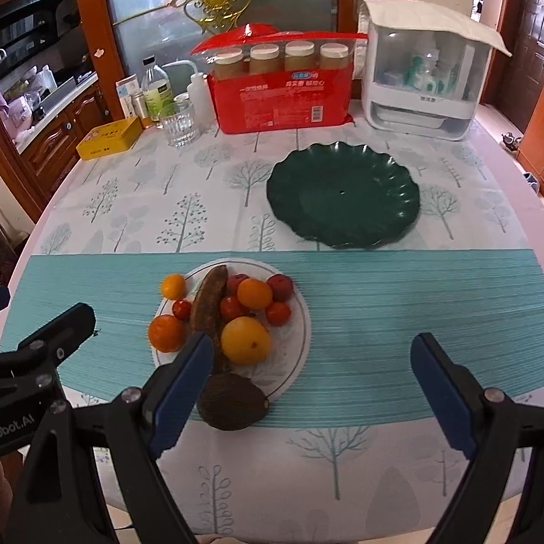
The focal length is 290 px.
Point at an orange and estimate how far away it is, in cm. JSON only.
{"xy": [246, 341], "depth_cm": 27.5}
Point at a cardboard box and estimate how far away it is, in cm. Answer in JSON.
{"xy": [111, 138], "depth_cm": 53.9}
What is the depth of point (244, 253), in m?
0.392
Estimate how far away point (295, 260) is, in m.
0.386
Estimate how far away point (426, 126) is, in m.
0.565
